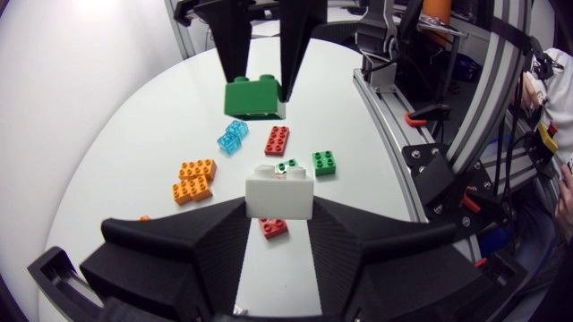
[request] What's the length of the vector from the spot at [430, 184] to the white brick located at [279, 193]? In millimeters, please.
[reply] ~204 mm.
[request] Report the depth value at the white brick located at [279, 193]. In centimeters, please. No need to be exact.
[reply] ~10 cm.
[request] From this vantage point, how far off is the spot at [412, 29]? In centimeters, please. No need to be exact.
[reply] ~74 cm.
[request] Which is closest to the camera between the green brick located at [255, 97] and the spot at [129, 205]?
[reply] The green brick located at [255, 97].
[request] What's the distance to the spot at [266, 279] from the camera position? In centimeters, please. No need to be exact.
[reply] ~21 cm.
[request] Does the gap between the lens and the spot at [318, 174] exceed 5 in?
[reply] Yes.
